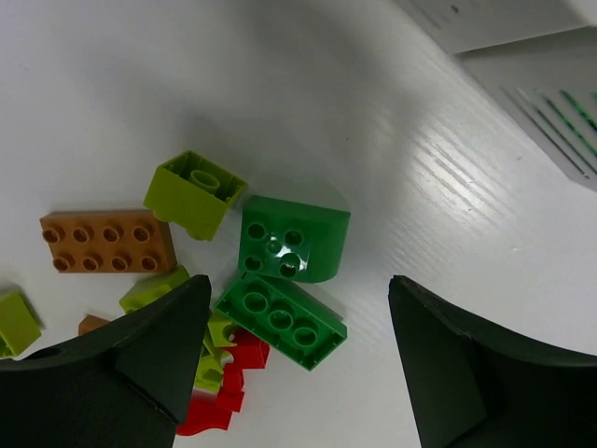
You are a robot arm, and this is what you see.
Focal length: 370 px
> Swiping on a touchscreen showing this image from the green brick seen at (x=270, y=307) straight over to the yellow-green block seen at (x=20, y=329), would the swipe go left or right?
Left
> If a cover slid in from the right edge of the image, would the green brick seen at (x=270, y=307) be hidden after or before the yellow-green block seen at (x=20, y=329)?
Before
